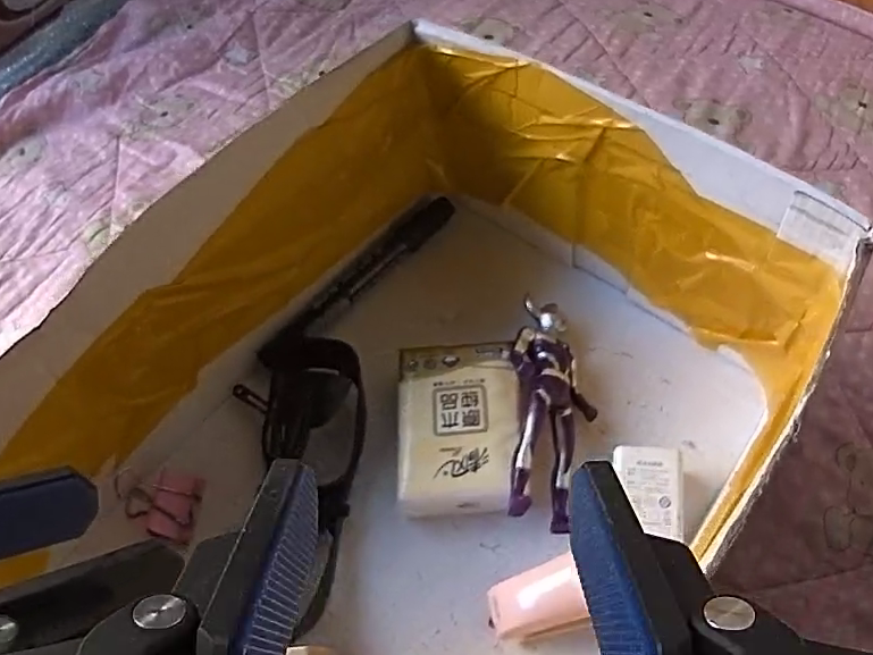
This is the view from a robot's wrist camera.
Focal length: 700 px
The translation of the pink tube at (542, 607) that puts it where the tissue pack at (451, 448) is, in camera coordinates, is 3.2 centimetres to the left, 5.1 centimetres up and 4.9 centimetres forward.
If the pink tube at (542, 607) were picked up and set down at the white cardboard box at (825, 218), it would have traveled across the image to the right.
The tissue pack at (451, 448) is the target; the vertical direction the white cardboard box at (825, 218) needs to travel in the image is down.
